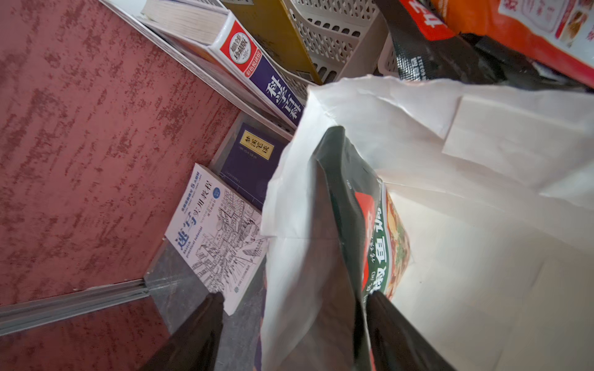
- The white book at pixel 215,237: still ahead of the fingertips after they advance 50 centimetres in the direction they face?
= Nope.
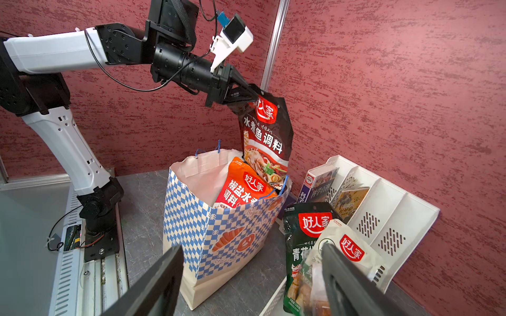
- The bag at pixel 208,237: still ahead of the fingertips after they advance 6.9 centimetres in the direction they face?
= Yep.
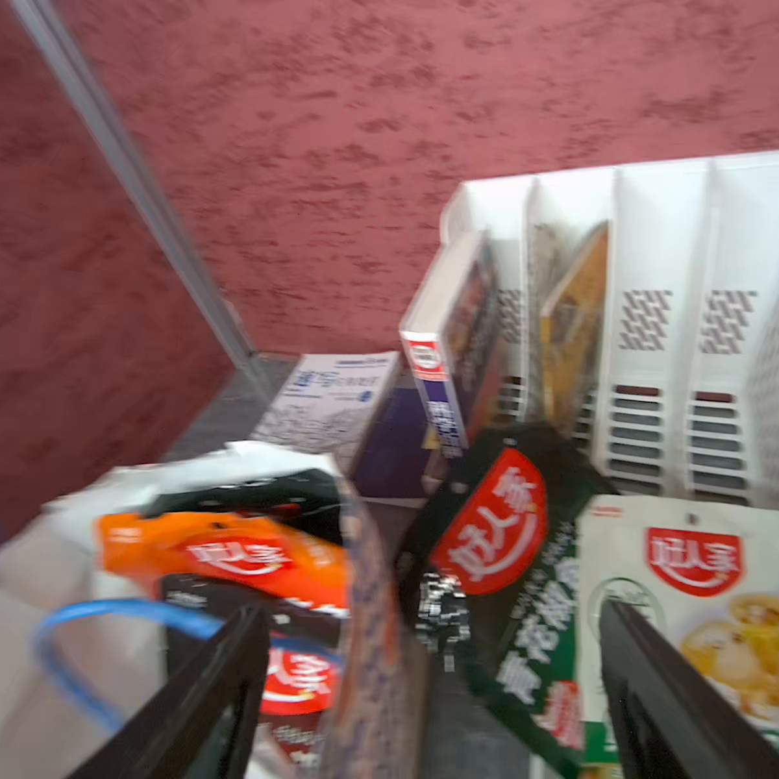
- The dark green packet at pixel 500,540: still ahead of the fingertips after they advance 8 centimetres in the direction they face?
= Yep.
